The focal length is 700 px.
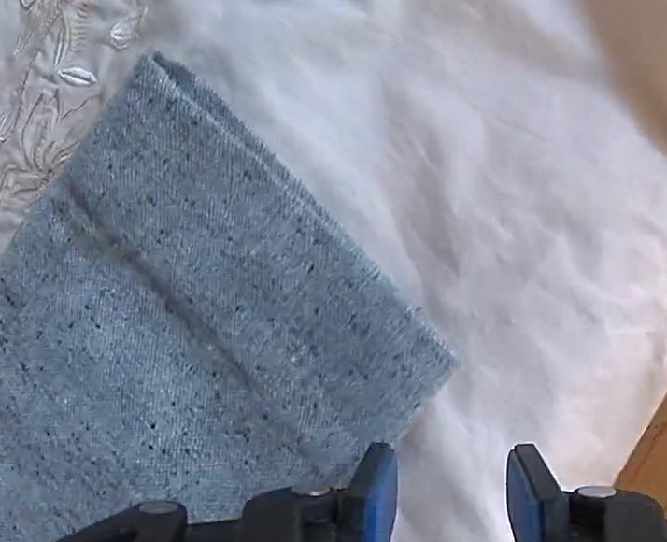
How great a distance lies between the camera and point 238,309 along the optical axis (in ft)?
0.664

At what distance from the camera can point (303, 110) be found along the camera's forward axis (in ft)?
0.684

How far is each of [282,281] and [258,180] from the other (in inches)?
1.21

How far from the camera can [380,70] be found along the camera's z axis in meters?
0.207

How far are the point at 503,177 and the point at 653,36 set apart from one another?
0.208ft

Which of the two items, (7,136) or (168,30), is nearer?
(168,30)

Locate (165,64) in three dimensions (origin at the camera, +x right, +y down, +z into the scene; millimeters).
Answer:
(-56, -67, 215)

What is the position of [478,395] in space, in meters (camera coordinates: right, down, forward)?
(0.042, 0.037, 0.197)

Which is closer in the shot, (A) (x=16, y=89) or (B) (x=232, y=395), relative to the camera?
(B) (x=232, y=395)

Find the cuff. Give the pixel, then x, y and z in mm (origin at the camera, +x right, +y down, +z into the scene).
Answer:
[265,276], at (-20, 1, 201)

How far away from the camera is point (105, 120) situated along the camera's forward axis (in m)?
0.220

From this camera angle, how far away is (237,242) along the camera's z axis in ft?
0.667

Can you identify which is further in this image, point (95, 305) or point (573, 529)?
point (95, 305)

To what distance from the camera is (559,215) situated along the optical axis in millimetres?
195

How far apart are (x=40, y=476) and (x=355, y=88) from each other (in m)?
0.167

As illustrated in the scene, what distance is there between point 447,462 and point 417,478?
1.1 cm

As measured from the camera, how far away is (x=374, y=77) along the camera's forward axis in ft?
0.680

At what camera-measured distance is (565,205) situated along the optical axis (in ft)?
0.638
